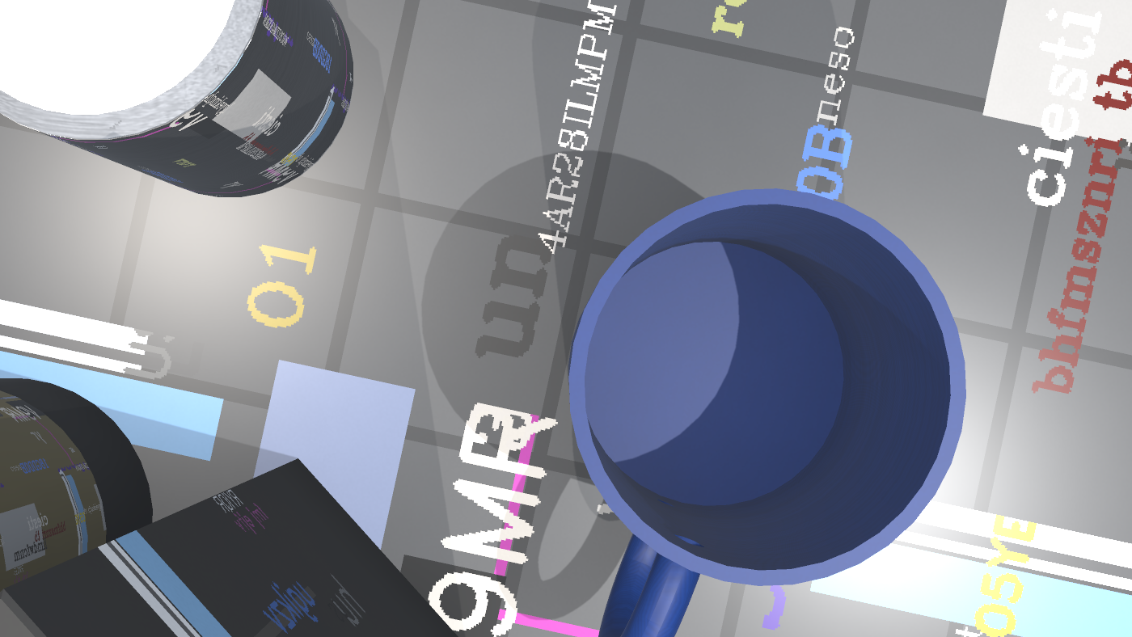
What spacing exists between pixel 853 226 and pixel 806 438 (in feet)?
0.389

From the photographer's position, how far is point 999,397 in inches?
15.49

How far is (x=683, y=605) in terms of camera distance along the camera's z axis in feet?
0.973

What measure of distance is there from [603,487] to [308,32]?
0.122 m

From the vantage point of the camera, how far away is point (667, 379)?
0.390m

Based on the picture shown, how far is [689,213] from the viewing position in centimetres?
28.1

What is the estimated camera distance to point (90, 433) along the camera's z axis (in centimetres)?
37.0

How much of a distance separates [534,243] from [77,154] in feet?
0.412

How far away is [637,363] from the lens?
1.279 feet

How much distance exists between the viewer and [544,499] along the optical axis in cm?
39.3

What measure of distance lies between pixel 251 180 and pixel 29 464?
3.53 inches

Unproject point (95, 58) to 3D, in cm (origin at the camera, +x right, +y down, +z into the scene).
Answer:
(-8.8, -4.8, 27.3)

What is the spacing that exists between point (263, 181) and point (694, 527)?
0.461ft

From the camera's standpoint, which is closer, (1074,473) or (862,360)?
(862,360)

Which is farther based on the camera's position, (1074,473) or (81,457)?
(1074,473)

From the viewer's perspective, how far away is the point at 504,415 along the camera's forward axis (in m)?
0.394

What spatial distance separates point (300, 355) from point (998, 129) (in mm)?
198

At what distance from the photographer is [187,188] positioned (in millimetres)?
374

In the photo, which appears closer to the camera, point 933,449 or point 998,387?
point 933,449

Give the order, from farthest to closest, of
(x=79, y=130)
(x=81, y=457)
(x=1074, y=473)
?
(x=1074, y=473) > (x=81, y=457) > (x=79, y=130)

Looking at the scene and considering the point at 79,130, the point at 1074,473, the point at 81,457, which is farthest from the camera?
the point at 1074,473

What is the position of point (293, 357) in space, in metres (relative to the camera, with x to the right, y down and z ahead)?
(-0.073, 0.011, 0.394)

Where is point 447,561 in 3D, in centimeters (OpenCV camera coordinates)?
(-3.2, 6.5, 39.3)
